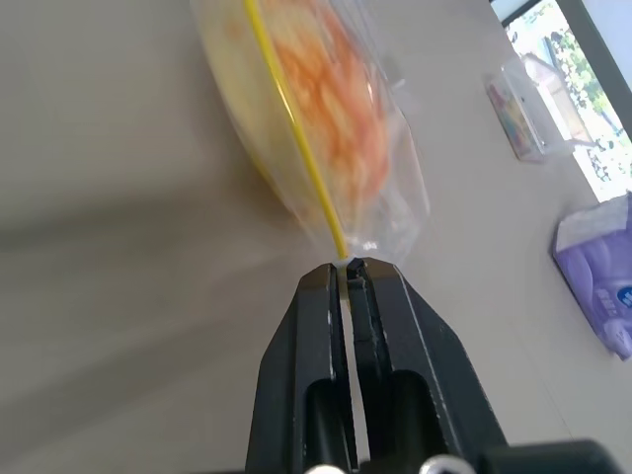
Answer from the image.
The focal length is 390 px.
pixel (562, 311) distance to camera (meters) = 0.314
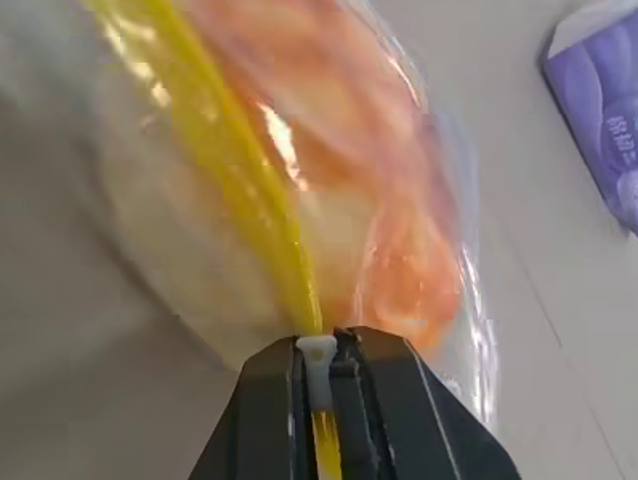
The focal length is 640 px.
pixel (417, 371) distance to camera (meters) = 0.078
